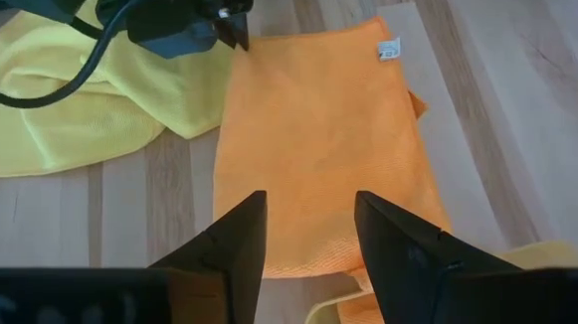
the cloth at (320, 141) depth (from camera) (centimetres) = 29.6
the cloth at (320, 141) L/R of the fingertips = right
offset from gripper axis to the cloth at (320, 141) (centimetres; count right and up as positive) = (2.5, -4.3)
